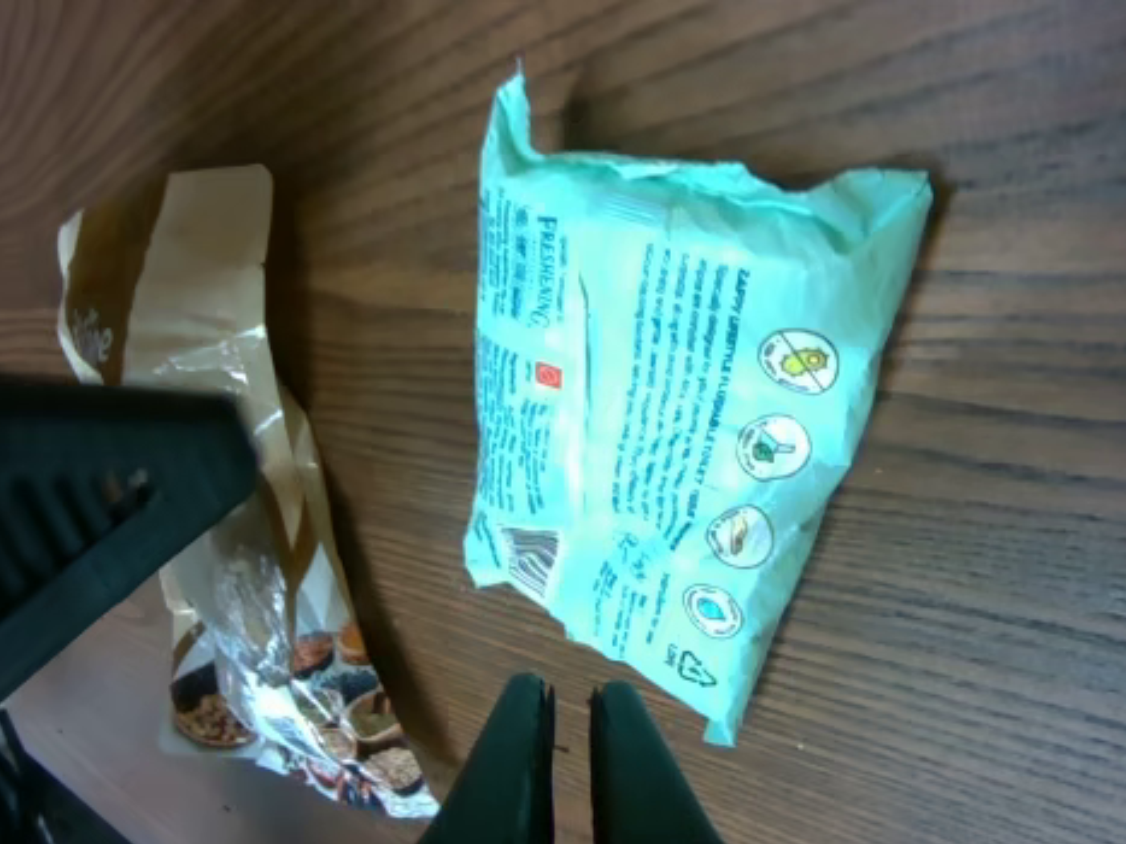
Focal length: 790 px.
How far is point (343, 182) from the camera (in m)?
0.205
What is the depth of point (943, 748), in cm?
15.5
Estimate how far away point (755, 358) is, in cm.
12.7
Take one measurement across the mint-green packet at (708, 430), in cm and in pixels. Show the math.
True span ≈ 7.3 cm
Edge pixels: (476, 373), (846, 465)
Span in pixels = √((846 - 476)² + (465 - 373)²) = 381 px
